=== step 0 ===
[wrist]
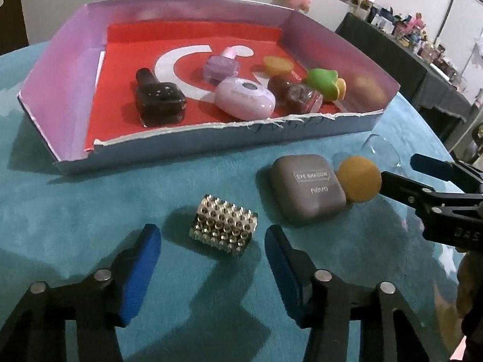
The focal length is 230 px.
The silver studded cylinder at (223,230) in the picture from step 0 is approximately 3.0 cm in width.
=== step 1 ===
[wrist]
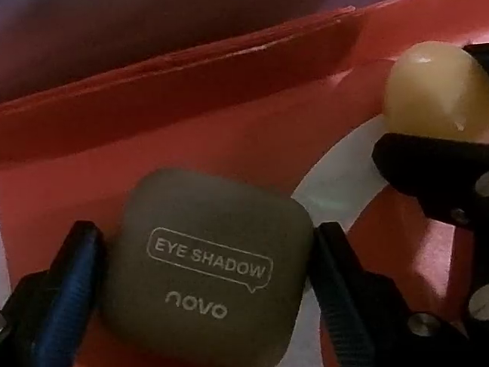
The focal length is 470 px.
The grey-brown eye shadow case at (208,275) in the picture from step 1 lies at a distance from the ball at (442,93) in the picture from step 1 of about 7.7 cm.
